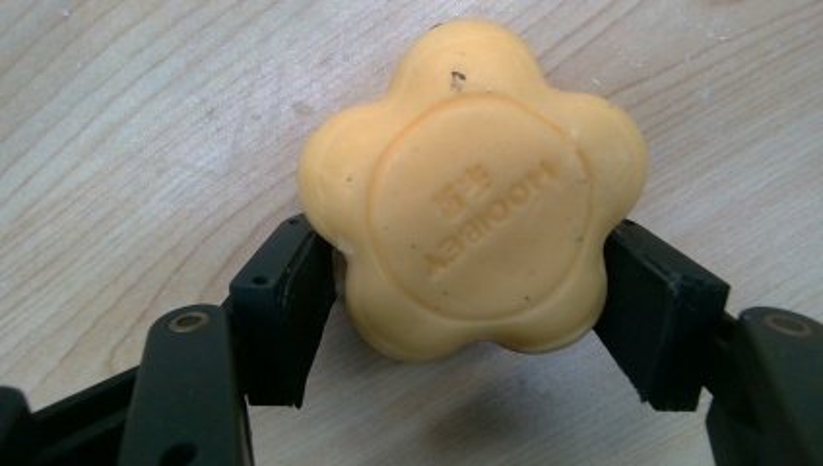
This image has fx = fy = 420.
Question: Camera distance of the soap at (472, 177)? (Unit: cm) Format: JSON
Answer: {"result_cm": 6}

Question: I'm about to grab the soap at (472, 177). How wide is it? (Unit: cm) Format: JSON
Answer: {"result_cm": 5}

